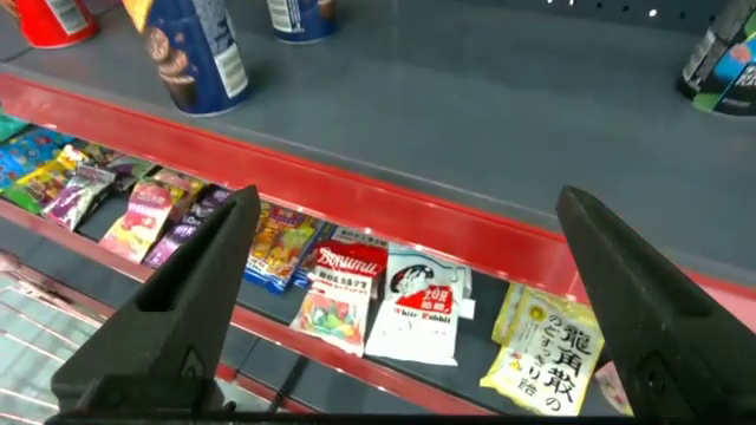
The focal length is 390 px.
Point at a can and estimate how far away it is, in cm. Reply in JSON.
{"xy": [184, 27], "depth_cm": 25.9}
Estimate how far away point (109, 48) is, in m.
0.403
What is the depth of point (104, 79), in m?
0.358
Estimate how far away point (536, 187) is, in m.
0.260
